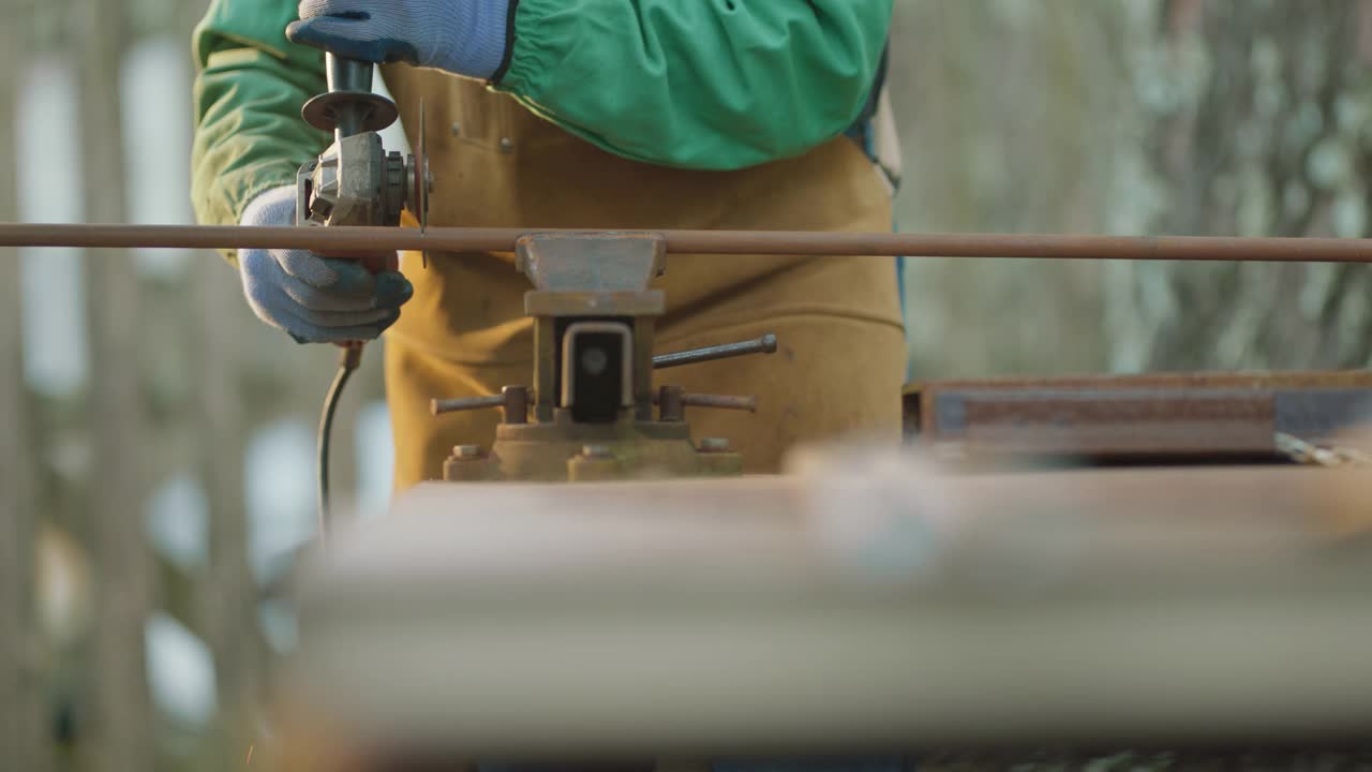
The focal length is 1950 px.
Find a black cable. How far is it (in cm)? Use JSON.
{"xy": [327, 425], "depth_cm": 167.2}
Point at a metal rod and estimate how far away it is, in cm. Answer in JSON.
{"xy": [716, 352], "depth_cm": 136.1}
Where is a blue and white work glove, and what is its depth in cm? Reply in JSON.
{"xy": [316, 284], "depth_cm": 144.8}
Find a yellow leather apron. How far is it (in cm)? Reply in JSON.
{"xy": [701, 288], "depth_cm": 165.5}
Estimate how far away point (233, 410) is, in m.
2.30
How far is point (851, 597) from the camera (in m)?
0.83
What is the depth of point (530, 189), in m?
1.64
